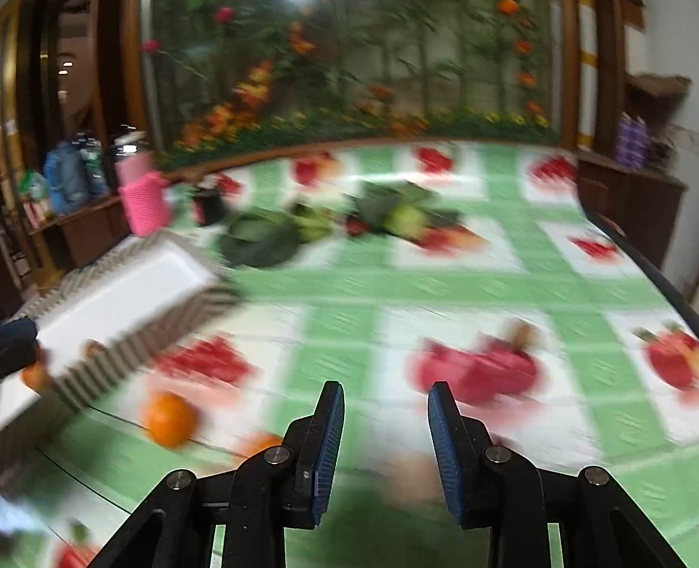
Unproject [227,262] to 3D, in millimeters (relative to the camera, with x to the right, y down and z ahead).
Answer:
(-141, -27, 366)

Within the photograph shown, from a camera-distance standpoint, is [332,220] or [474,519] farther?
[332,220]

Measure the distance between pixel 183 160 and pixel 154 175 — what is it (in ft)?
3.09

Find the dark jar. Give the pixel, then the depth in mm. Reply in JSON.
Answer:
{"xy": [209, 203], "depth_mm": 479}

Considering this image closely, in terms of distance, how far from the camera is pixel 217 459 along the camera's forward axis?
6.32 inches

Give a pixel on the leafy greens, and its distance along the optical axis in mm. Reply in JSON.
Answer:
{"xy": [323, 223], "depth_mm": 382}

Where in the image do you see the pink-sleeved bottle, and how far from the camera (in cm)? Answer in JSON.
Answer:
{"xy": [142, 192], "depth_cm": 47.6}

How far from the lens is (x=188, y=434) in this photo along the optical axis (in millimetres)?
163

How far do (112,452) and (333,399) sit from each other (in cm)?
18.2

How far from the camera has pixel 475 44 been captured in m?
0.97

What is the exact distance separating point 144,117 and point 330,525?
1619 millimetres

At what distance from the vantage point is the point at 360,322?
25.2 centimetres

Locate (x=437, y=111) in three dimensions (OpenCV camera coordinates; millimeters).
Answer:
(324, -679, 1134)

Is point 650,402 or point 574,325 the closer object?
point 650,402

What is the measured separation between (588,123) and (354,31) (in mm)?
1058

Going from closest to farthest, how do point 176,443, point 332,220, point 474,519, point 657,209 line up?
point 474,519 → point 176,443 → point 332,220 → point 657,209

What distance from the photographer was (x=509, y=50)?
37.75 inches

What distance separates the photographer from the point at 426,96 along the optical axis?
1115mm

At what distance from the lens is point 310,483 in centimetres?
6.8

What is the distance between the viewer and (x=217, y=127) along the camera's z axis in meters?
1.18
